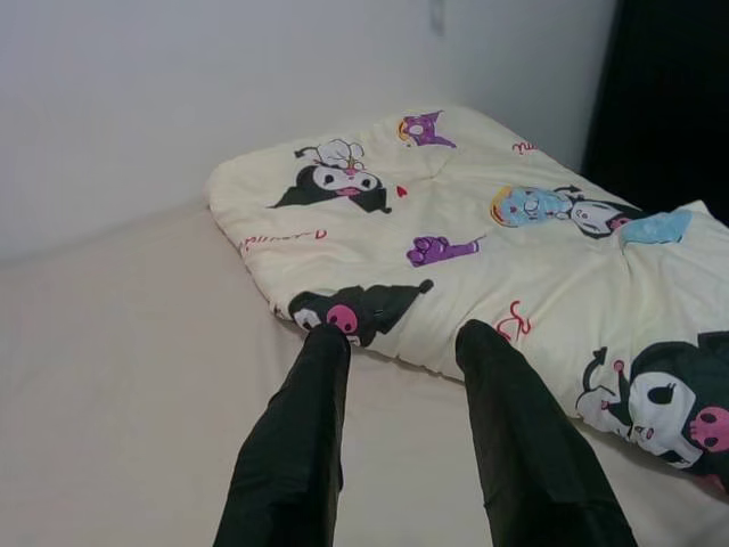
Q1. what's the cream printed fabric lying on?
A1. a plain pale flat surface

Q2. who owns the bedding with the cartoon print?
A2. Can't tell who owns it from the photo.

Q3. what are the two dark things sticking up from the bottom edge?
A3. black gripper fingers

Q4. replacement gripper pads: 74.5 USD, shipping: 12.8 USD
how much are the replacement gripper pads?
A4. The replacement gripper pads are 74.5 USD.

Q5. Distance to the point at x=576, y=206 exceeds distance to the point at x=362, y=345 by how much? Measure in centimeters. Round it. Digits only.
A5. 16

